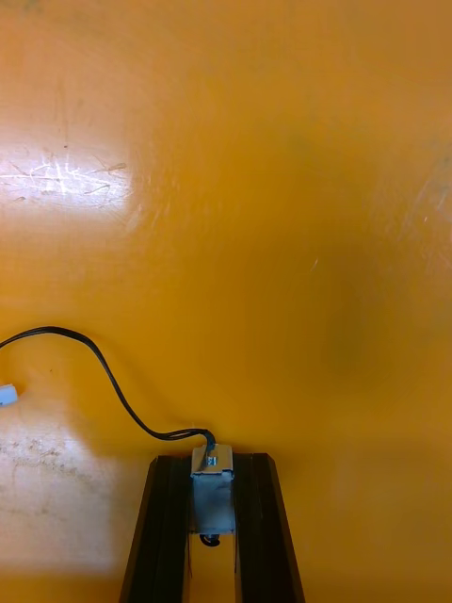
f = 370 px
depth of point (232, 591) relative to point (123, 85), how much more
Answer:
2.8 cm
Give me the range from the camera to point (388, 131).
Answer:
8.6 cm
Quick one: depth of point (282, 252)?
Answer:
9.0 cm
Determine the distance from point (388, 131) to point (232, 591).
Answer:
13.3 cm
Guess how far point (286, 280) is from the lens.
Answer:
9.1 cm
Now find how far point (123, 85) is from point (430, 246).
Answer:
8.2 cm
What depth would a depth sensor at the camera report for point (430, 246)?
Answer:
9.1 cm
Please tell me the depth of point (391, 350) as seen from the camera.
Answer:
9.6 cm
